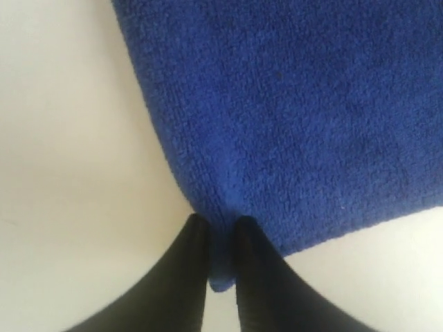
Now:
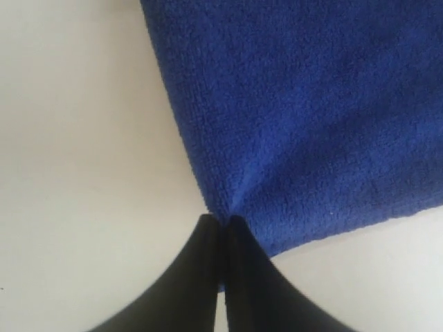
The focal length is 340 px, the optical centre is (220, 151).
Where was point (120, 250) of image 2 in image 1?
[57, 298]
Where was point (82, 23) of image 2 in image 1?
out of view
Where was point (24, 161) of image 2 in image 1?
out of view
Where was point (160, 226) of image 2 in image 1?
[107, 266]
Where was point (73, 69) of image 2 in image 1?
out of view
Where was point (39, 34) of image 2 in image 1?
out of view
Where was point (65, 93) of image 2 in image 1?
out of view
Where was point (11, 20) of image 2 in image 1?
out of view
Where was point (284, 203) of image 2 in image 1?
moved
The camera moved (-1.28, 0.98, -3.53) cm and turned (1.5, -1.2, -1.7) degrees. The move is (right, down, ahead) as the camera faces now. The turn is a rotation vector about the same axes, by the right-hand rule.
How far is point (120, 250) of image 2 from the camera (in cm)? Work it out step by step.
Same point in image 1: (57, 298)
Lens distortion: small
With the camera's turn undone = (57, 298) rotated by (-1.5, 1.2, 1.7) degrees = (59, 302)
Disparity in x = 59 - 120 = -61 px
Pixels from centre = 59 - 220 = -161 px
Depth = (focal length · move right - pixels from centre · move ahead) / disparity = (340 · (-1.28) - (-161) · (-3.53)) / (-61) = (-435.2 - 568.33) / (-61) = -1003.53 / (-61) = 16.5 cm
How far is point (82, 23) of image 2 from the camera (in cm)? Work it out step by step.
Same point in image 1: out of view, so can't triangulate
Depth ≈ 15.7 cm
